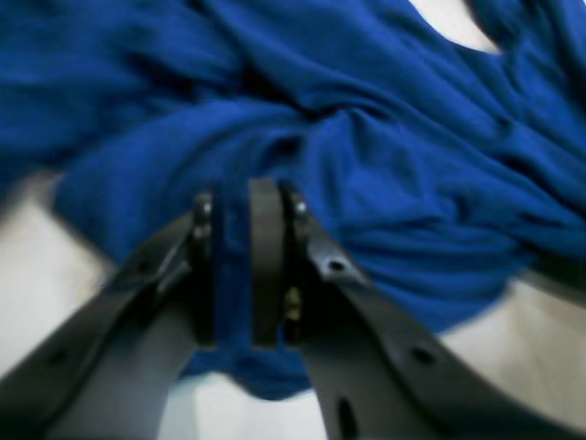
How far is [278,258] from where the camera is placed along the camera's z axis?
0.326 feet

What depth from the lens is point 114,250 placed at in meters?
0.18

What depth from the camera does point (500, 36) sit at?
0.32 metres

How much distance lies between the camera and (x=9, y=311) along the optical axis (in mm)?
164

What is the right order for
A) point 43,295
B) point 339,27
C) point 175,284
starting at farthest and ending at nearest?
point 339,27 > point 43,295 > point 175,284

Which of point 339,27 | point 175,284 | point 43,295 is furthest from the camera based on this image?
point 339,27

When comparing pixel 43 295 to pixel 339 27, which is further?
pixel 339 27

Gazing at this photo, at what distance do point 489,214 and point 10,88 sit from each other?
0.26 meters

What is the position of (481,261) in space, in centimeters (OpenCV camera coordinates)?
(9.8, 2.2, 22.1)

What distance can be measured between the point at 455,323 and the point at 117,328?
187mm

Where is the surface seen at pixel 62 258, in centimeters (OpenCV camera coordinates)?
(-11.3, 1.9, 18.1)

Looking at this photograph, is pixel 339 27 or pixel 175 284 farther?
pixel 339 27

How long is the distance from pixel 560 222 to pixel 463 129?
74 mm

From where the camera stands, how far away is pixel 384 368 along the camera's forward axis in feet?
0.20

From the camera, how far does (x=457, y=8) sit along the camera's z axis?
12.84 inches

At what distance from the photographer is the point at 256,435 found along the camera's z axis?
0.589 ft

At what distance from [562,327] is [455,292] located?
0.08 m

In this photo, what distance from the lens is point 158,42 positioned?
0.22 meters

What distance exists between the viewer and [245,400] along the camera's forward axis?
0.599 ft

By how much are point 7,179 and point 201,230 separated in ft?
0.49

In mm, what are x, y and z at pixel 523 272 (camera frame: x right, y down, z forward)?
(128, 30, 238)

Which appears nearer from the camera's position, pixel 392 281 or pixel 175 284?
pixel 175 284

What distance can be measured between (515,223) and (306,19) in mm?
168
